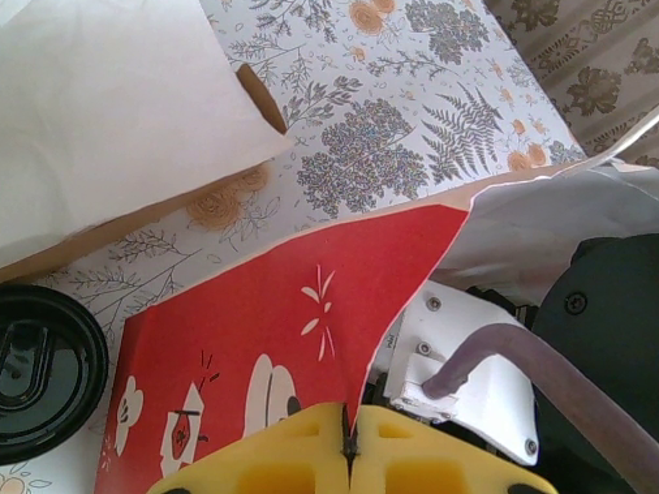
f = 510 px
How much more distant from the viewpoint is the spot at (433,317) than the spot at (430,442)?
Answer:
around 13.3 cm
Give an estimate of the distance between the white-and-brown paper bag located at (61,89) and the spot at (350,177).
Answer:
around 23.4 cm
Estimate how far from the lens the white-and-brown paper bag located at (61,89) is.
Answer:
around 30.3 cm
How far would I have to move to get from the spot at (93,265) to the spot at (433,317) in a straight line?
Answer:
around 22.9 cm
